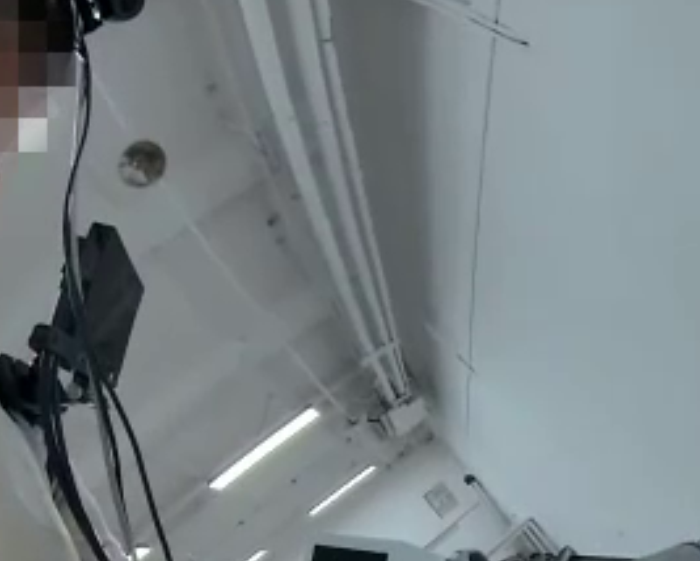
- farther from camera: point x=169, y=260 or point x=187, y=496?
- Point x=187, y=496
- Give me the range from the camera to point x=596, y=452.
- 1.88 meters
- hey which is further back, point x=651, y=247 or point x=192, y=294
- Point x=192, y=294
- What's the range from the camera to point x=389, y=360?
- 3.91 meters
- Work out how far point x=426, y=242 is from the camera's viewpoint.
- 2.77 meters
